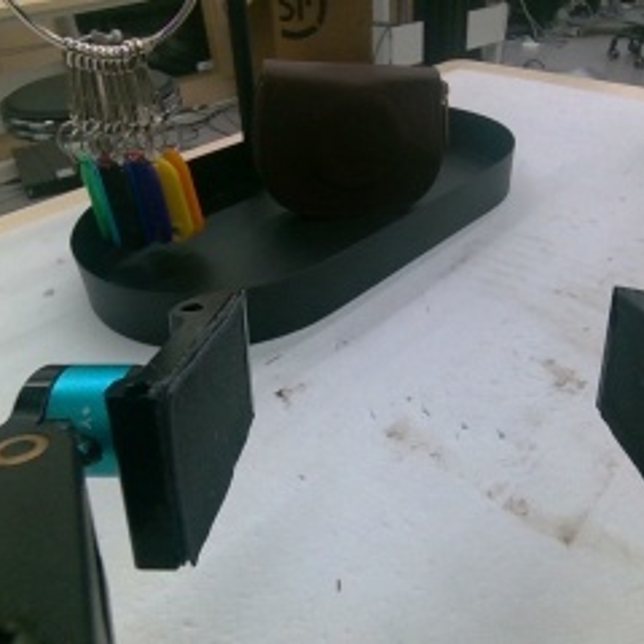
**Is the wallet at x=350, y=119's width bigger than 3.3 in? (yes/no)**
Yes.

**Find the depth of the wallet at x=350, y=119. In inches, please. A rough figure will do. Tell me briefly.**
Along the camera's viewing axis, the wallet at x=350, y=119 is 12 in out.

